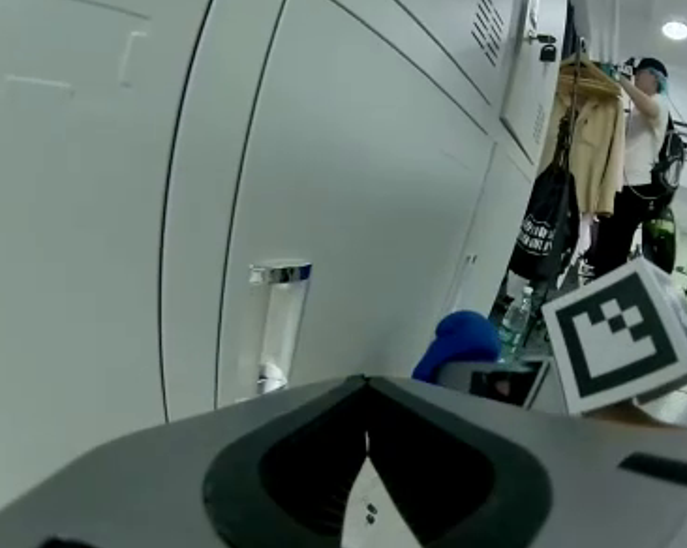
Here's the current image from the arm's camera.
**Question:** Distance from the spot at pixel (558, 312) to the spot at pixel (567, 237)? Answer in inches. Answer in JSON.
**Answer:** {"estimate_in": 49.3}

**Question:** Camera-wise, the spot at pixel (567, 237) or the spot at pixel (490, 338), which is closer? Answer in JSON.
**Answer:** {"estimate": "spot at pixel (490, 338)"}

**Question:** The spot at pixel (594, 98) is how far from the camera? Answer in inches. Answer in JSON.
**Answer:** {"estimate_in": 37.8}

**Question:** Which object, the spot at pixel (513, 308) or the spot at pixel (115, 237), has more distance to the camera? Answer in JSON.
**Answer:** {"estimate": "spot at pixel (513, 308)"}

**Question:** What is the depth value of the spot at pixel (333, 175)? Answer in inches. Answer in JSON.
**Answer:** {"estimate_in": 6.3}

**Question:** What's the distance to the spot at pixel (558, 312) from the camera position? Answer in inches. Answer in JSON.
**Answer:** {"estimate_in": 5.3}

**Question:** how far away is the spot at pixel (513, 308) from the spot at pixel (115, 237)
Answer in inches. Answer in JSON.
**Answer:** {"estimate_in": 47.3}

